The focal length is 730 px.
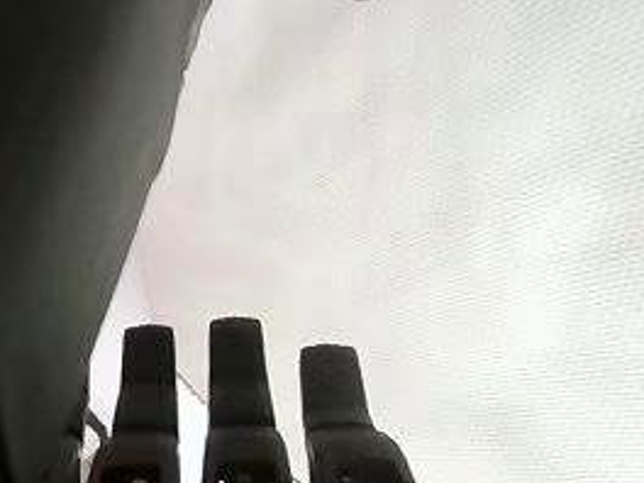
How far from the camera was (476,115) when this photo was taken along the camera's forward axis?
378 mm

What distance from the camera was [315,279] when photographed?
19.43 inches

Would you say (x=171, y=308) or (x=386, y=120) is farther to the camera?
(x=171, y=308)

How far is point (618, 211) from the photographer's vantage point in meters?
0.352

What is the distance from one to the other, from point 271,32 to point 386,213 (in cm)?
12.3

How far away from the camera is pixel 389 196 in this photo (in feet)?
1.406

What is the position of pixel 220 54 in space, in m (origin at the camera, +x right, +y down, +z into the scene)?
(-0.064, -0.118, 0.477)

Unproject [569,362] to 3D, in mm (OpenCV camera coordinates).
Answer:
(115, 60, 395)

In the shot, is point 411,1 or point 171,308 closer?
point 411,1

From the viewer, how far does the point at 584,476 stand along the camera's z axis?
1.355 ft

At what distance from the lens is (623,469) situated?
0.396 meters

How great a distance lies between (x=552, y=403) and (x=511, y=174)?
0.397ft

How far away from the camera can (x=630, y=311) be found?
365 millimetres

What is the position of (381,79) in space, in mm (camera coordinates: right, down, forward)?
(27, -82, 404)

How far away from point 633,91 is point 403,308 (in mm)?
169

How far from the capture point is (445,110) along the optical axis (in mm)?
388

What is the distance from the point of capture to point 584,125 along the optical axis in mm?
349

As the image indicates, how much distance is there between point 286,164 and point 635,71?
19.9 centimetres

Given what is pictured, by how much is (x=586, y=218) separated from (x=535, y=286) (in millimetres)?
45
